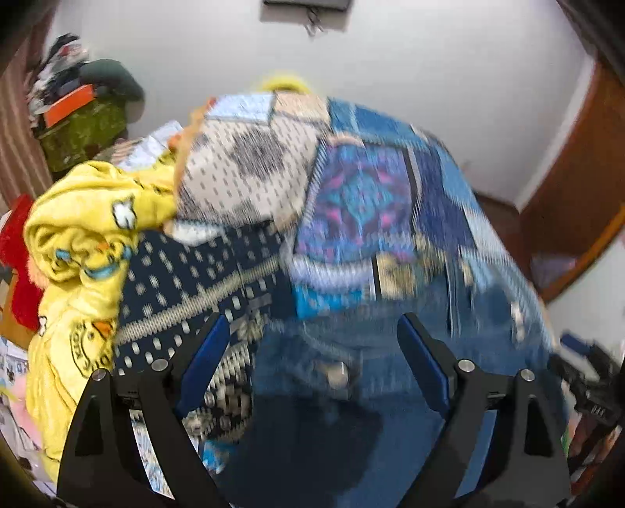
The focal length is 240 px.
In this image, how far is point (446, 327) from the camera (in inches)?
9.52

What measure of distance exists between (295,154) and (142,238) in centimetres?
29.4

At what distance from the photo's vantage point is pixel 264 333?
0.701 ft

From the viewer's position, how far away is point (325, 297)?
0.991 feet

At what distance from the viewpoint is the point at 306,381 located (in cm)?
20.3

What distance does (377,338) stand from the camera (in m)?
0.232

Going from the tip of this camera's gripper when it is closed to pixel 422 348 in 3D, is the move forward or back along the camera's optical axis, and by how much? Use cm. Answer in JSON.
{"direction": "back", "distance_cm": 4.9}

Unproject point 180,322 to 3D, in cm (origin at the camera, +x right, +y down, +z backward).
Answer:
(-14.6, 7.7, -22.8)

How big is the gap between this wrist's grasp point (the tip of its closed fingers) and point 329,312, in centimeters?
12.7

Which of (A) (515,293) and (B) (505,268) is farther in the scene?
(B) (505,268)

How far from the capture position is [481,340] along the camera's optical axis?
248 mm

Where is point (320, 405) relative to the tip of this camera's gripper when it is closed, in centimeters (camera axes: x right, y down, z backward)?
(0.7, 10.8, -6.0)

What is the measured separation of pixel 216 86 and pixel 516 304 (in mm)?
1479

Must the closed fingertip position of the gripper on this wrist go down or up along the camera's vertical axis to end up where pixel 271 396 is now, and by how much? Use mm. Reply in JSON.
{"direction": "down", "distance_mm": 100}

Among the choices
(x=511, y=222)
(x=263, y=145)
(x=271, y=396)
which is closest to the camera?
(x=271, y=396)

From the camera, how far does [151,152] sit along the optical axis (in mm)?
565

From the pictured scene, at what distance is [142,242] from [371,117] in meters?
0.585

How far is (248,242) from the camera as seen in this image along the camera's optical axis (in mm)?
336

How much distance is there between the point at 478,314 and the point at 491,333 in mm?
44

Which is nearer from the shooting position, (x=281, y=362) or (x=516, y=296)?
(x=281, y=362)

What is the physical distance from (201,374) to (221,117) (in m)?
0.439

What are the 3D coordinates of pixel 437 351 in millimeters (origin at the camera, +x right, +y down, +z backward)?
(47, 38, -77)

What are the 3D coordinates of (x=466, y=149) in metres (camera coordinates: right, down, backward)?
(1.050, -0.709, -1.292)

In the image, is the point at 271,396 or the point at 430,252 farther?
the point at 430,252

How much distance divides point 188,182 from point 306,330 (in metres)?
0.286

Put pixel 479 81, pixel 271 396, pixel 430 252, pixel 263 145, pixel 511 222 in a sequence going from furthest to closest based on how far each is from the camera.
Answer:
pixel 511 222
pixel 479 81
pixel 263 145
pixel 430 252
pixel 271 396

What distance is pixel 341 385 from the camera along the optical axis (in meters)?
0.204
